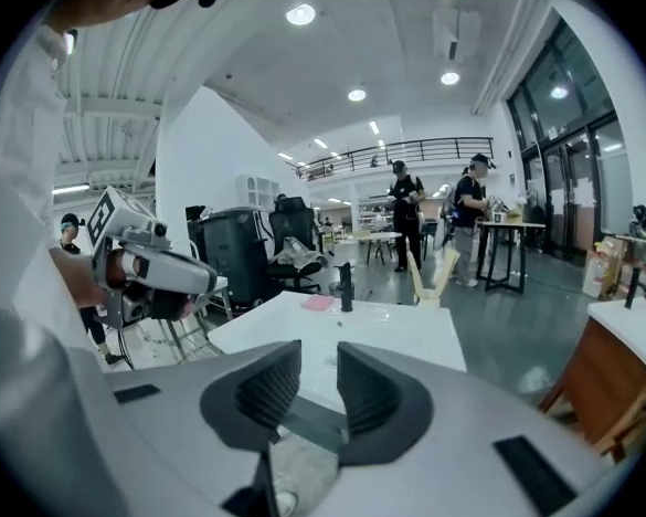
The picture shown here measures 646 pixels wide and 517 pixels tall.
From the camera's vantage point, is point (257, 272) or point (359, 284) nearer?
point (257, 272)

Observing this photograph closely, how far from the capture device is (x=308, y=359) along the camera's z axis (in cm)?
37.8

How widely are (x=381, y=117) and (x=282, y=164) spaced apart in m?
4.444

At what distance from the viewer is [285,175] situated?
13.032ft

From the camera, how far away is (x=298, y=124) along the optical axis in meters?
5.923

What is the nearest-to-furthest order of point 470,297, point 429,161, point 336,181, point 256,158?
point 470,297
point 256,158
point 429,161
point 336,181

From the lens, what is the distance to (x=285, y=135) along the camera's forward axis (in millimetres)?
6431

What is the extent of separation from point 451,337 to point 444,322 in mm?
73

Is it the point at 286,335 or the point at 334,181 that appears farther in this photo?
the point at 334,181

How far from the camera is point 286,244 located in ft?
5.836

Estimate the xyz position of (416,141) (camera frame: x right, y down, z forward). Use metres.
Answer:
(3.256, -4.063, 4.683)

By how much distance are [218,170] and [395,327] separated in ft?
10.674

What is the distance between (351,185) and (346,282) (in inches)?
241.71

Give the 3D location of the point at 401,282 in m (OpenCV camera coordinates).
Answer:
(1.008, 0.303, 2.014)

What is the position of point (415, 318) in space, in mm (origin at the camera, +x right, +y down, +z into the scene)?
(296, 191, 474)

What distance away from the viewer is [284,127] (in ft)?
20.116

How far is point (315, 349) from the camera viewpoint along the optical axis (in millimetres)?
411

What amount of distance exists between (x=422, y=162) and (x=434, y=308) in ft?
20.306

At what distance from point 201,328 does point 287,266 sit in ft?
3.043

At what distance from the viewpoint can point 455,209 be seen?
1556 millimetres

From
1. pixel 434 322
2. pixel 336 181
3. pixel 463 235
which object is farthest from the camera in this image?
pixel 336 181

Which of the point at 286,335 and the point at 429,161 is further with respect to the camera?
the point at 429,161

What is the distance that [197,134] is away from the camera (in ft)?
6.273
